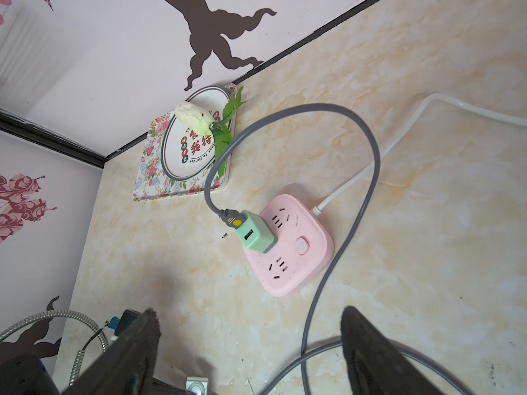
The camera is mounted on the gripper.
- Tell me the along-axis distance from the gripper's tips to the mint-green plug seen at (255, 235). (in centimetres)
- Around 14.7 cm to go.
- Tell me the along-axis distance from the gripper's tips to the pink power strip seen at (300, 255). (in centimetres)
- Around 14.4 cm to go.
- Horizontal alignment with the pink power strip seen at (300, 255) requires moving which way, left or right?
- My answer: right.
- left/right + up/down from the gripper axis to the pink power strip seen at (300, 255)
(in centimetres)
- It's 5.6 cm right and 9.3 cm down.
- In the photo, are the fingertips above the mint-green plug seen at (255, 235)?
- No.
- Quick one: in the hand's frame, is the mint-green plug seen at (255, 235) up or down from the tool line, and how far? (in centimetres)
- It's 6.8 cm down.
